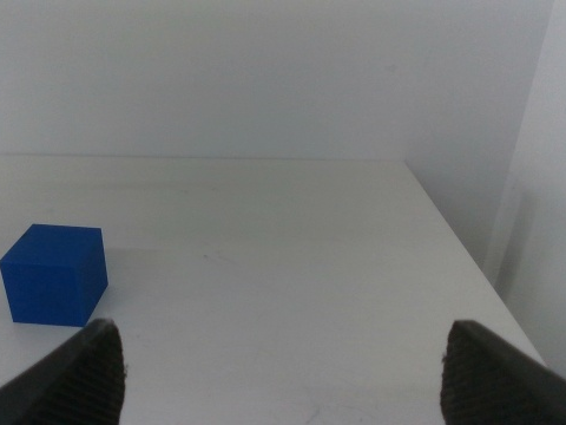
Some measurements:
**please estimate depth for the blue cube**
0.34m

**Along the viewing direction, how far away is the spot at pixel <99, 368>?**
0.10m

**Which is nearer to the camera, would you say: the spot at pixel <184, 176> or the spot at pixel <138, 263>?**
the spot at pixel <138, 263>

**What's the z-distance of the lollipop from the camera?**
not in view

